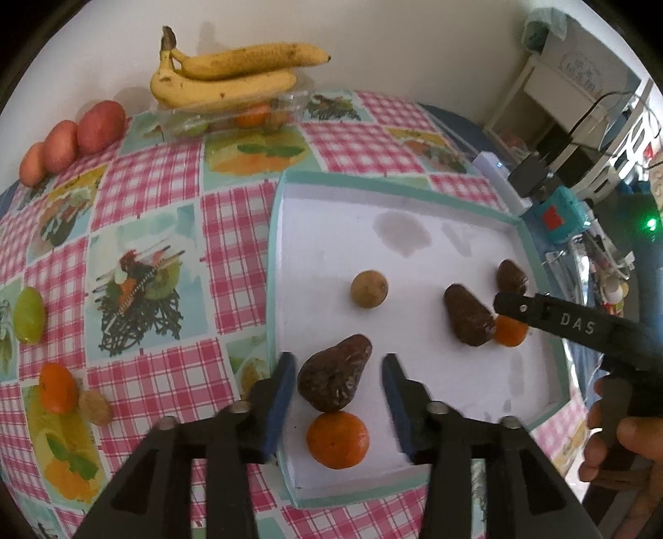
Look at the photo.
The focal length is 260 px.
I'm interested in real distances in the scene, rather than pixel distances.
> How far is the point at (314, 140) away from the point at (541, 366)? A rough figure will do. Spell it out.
fourteen inches
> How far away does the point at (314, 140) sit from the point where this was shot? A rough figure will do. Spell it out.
ten inches
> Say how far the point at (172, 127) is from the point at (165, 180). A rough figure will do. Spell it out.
three inches
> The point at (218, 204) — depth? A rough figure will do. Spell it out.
seven inches
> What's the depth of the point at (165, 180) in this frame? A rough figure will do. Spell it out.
seven inches
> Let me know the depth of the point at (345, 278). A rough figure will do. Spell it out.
seven inches
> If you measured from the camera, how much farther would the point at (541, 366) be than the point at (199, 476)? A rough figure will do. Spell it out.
four inches
